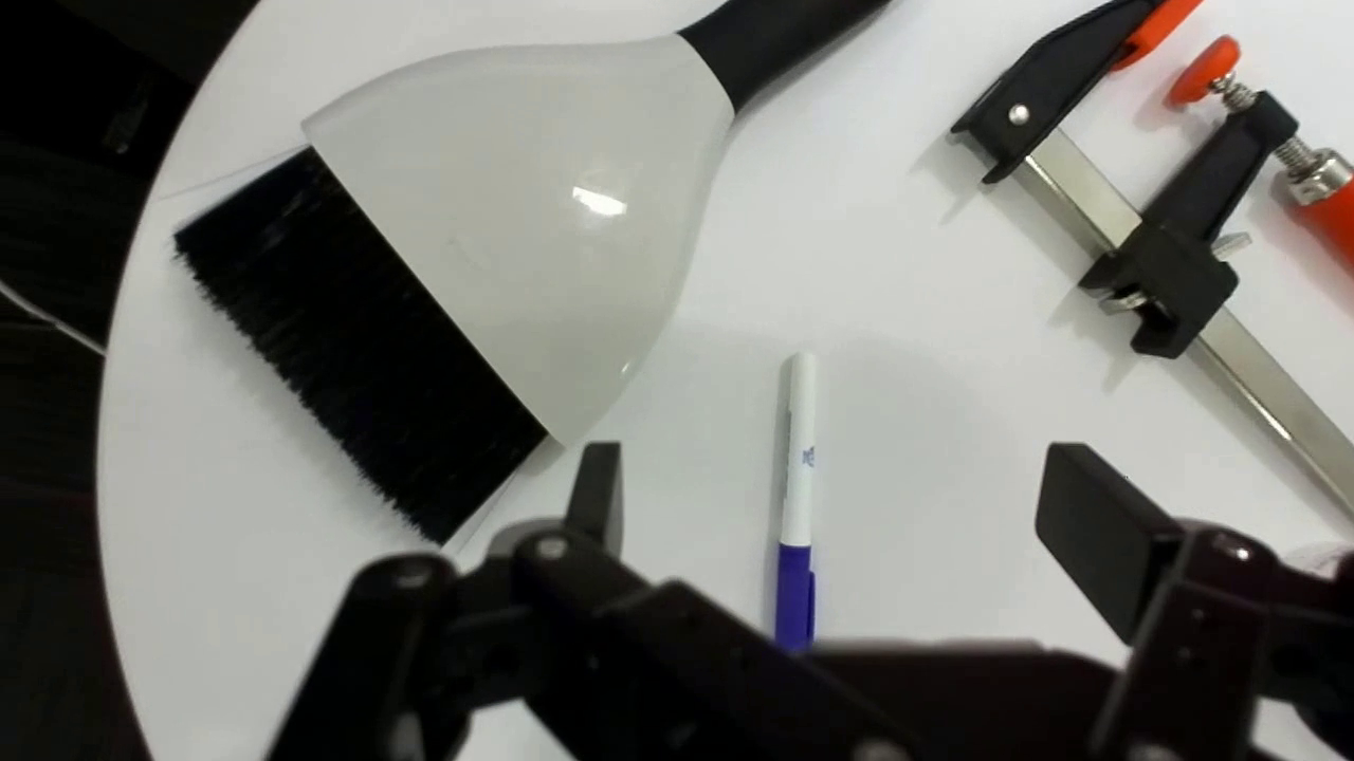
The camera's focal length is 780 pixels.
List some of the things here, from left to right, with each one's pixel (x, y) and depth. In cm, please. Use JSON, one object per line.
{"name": "white brush with black bristles", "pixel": [469, 258], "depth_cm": 26.7}
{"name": "white marker with purple cap", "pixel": [796, 587], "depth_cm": 29.9}
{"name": "black and orange clamp", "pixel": [1163, 262], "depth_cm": 29.7}

